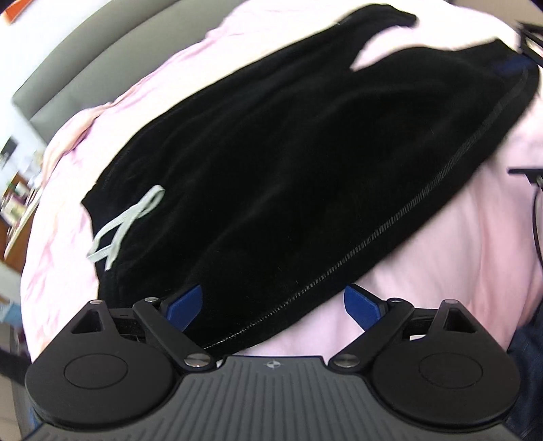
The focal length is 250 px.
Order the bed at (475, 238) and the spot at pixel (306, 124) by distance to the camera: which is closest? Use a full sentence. Between the bed at (475, 238) and the spot at pixel (306, 124), the one closer to the camera is the bed at (475, 238).
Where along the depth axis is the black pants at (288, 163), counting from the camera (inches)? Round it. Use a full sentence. The camera sees the black pants at (288, 163) at a depth of 9 inches.
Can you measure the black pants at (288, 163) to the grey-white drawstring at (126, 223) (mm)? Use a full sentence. Going straight from the black pants at (288, 163) to the grey-white drawstring at (126, 223) covers 240 millimetres.
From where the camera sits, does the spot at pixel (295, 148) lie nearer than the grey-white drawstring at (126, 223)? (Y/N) Y.
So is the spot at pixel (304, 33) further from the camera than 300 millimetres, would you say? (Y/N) Y.
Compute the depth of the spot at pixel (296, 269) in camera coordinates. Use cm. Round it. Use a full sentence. Relative to the camera, the spot at pixel (296, 269) sits at a depth of 20 centimetres.
